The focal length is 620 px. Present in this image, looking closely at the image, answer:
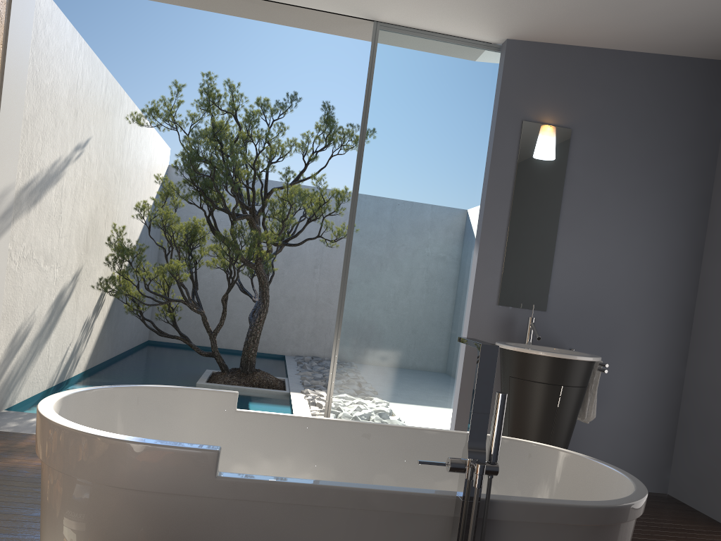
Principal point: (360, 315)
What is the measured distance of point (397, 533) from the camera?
1802mm

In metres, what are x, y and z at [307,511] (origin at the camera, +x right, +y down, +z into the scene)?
(-0.15, 0.55, 1.76)

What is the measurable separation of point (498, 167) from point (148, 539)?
3.37 meters

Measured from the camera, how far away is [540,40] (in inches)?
166

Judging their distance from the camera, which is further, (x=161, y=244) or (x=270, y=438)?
(x=161, y=244)

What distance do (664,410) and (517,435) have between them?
144 cm

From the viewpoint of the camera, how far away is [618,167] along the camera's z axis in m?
4.37

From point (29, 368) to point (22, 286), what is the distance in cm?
73

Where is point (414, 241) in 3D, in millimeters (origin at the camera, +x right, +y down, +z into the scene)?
(373, -511, 4317)

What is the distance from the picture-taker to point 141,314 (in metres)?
6.95

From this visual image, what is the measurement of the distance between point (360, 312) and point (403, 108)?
1424 millimetres

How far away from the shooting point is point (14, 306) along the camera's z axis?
4503 mm

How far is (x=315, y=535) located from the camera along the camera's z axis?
1771 millimetres

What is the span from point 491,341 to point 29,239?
11.4ft

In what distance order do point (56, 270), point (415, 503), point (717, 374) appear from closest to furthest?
point (415, 503)
point (717, 374)
point (56, 270)

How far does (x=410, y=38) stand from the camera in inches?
167

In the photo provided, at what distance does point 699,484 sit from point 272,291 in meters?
7.03

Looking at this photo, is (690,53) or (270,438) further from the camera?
(690,53)

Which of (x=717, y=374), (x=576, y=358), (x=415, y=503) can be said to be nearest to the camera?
(x=415, y=503)

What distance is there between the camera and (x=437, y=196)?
4.32 m

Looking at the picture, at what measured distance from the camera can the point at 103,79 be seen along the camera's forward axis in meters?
5.93

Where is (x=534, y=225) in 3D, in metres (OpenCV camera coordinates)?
(1.20, -0.63, 4.30)

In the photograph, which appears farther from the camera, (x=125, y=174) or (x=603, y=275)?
(x=125, y=174)
